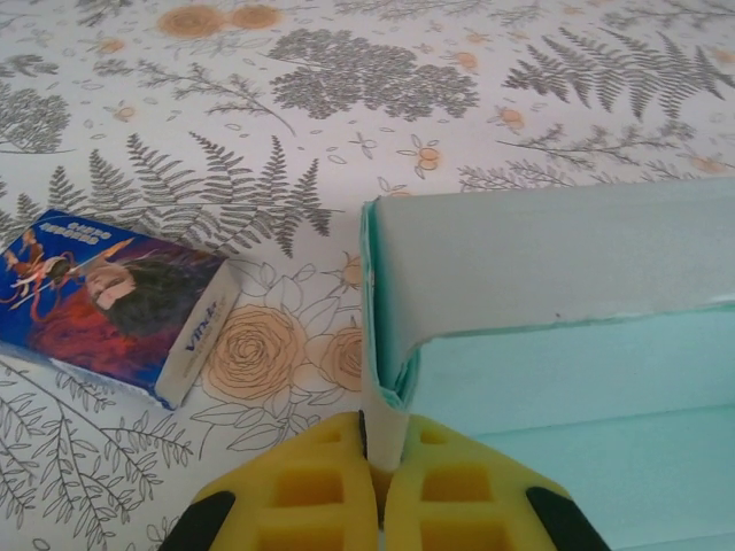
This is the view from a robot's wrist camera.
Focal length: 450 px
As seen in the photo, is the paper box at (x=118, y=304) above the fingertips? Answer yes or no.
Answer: yes
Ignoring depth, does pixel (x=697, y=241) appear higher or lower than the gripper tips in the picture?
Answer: higher
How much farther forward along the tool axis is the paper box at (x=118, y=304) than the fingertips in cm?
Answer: 5.8
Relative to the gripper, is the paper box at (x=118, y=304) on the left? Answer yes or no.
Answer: yes
